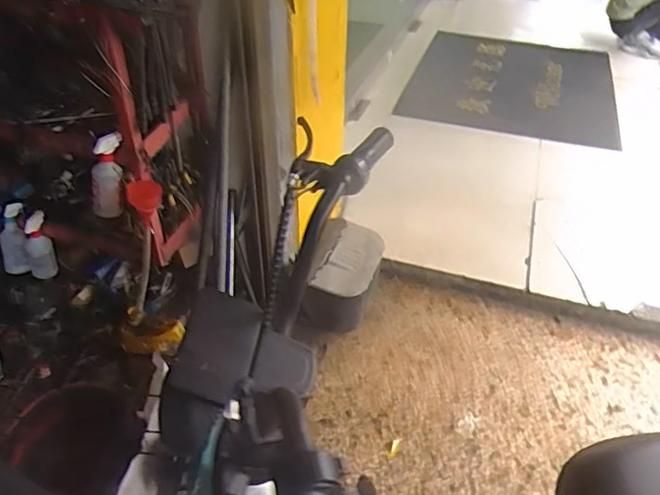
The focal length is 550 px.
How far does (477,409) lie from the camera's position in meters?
1.581

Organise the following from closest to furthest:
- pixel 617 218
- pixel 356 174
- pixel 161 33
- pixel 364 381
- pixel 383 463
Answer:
pixel 356 174, pixel 161 33, pixel 383 463, pixel 364 381, pixel 617 218

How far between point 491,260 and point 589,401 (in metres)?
0.622

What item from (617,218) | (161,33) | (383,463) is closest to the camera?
(161,33)

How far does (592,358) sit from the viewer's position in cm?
172.9

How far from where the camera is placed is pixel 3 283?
174.8 cm

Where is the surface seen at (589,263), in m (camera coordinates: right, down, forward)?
(0.907, 0.056, 1.923)

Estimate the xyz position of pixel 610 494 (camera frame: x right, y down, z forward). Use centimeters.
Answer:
(35.8, 31.6, 70.4)

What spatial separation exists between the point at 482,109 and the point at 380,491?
6.564ft

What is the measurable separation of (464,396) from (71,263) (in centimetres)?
128.1

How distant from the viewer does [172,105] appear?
136.4cm

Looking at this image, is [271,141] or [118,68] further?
[271,141]

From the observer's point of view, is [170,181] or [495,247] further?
[495,247]

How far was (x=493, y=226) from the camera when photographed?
2110 mm

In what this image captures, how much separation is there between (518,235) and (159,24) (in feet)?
4.887

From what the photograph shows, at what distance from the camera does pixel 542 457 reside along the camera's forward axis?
1478 millimetres

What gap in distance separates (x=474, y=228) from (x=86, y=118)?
1388mm

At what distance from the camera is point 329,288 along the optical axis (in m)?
1.686

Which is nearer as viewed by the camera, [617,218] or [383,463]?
[383,463]

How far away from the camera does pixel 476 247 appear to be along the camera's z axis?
2070 mm

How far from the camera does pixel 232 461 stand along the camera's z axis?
409 millimetres

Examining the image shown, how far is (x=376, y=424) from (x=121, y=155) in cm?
98.5

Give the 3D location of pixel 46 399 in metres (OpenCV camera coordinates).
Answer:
(-0.437, 0.235, 0.851)
